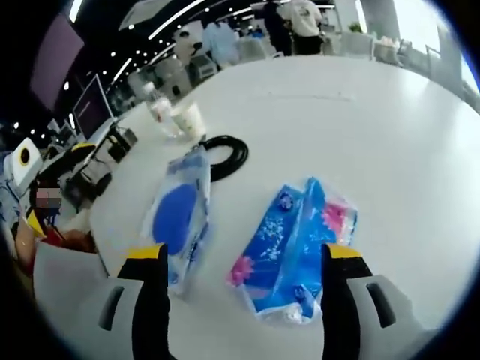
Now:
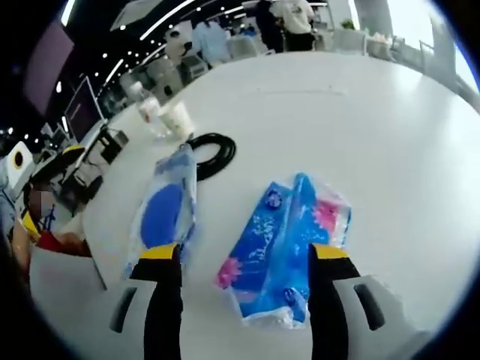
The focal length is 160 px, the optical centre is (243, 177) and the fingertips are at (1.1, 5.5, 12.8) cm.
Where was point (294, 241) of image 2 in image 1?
[304, 241]
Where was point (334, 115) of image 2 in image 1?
[342, 120]
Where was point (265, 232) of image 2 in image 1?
[277, 233]
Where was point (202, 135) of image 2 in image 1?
[214, 137]
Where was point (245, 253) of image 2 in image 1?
[257, 252]
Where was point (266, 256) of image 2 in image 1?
[278, 255]
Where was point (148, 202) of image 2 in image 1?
[160, 201]
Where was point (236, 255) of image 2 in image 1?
[249, 254]
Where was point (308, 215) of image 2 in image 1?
[318, 217]
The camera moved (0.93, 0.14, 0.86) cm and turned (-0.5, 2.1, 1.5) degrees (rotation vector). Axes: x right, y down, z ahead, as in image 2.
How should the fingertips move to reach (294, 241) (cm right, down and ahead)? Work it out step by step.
Match in image 1: (304, 241)
Lens distortion: too large to triangulate
Depth ≈ 12.6 cm
Right of the camera ≈ 4.5 cm
Down from the camera ≈ 5.6 cm
From the fingertips = (right, down, depth) − fingertips = (4.5, 5.6, 12.6) − (1.1, 5.5, 12.8) = (3.4, 0.1, -0.2) cm
If I closed now, would that point be between the fingertips? maybe
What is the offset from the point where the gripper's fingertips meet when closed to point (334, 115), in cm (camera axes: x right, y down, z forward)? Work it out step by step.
Match in image 1: (342, 120)
Lens distortion: too large to triangulate
Depth ≈ 24.0 cm
Right of the camera ≈ 16.5 cm
Down from the camera ≈ -11.3 cm
From the fingertips = (right, down, depth) − fingertips = (16.5, -11.3, 24.0) − (1.1, 5.5, 12.8) = (15.4, -16.8, 11.2) cm
If I closed now, would that point be between the fingertips? no
